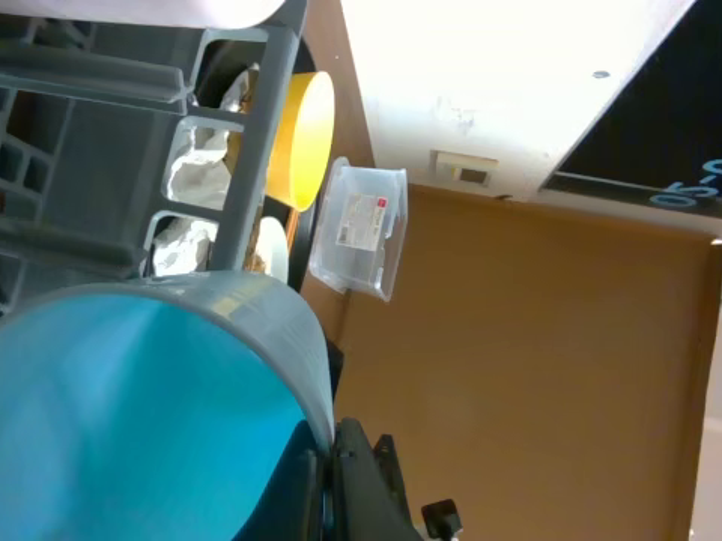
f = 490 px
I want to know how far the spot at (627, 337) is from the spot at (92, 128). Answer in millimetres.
1163 millimetres

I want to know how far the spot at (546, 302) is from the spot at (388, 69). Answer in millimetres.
657 millimetres

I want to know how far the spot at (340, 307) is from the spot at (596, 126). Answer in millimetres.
585 millimetres

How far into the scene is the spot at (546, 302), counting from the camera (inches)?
44.1 inches

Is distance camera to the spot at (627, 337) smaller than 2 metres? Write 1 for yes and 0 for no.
1

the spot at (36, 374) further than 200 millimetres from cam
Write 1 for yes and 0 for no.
0

